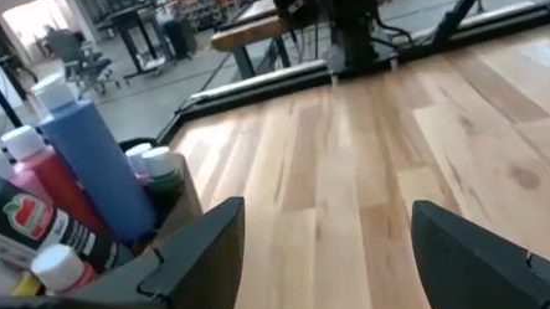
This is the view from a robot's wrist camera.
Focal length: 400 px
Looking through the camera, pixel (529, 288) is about 2.4 inches away.
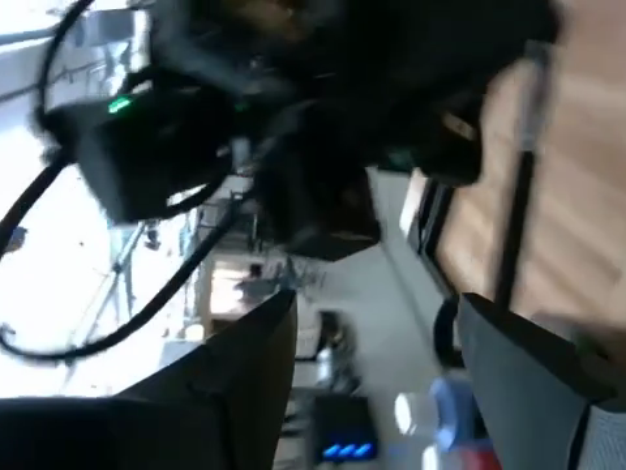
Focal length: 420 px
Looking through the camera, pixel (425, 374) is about 103.4 inches away.
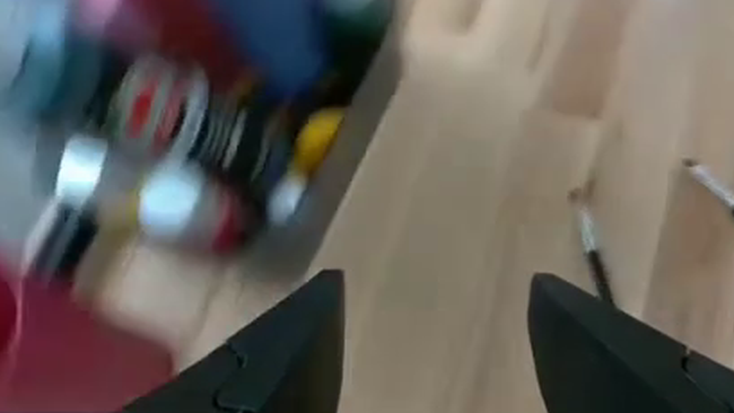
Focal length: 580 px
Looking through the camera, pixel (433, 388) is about 11.7 inches away.
